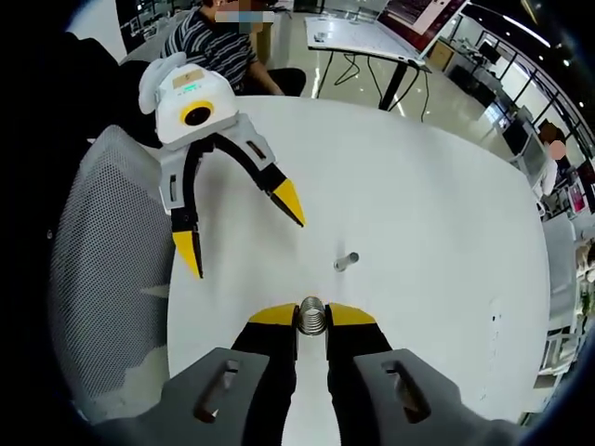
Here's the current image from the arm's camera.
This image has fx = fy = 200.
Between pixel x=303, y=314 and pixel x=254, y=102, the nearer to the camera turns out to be pixel x=303, y=314.
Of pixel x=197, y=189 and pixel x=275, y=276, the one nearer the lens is pixel x=275, y=276.
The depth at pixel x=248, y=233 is 25.8 cm.
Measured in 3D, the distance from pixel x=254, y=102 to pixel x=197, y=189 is 23.7 cm.
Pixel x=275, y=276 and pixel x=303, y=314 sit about 14.1 cm from each other.
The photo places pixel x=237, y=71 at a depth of 55.0 cm.
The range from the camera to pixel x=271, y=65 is 167.3 cm.
